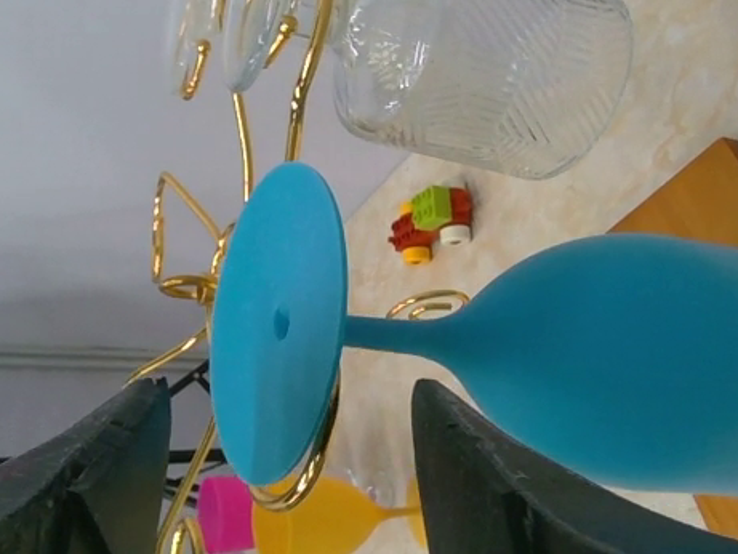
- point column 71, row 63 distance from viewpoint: 56 cm
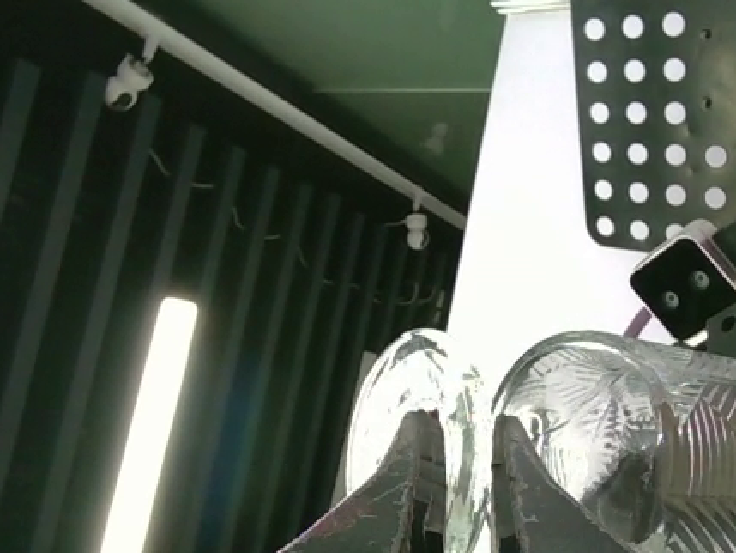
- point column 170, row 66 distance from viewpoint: 198 cm
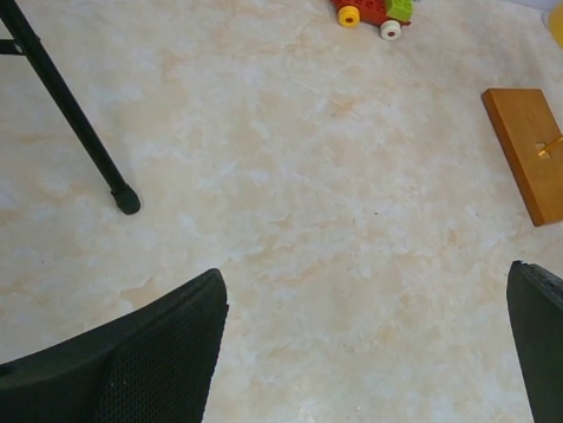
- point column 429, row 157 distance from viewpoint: 63 cm
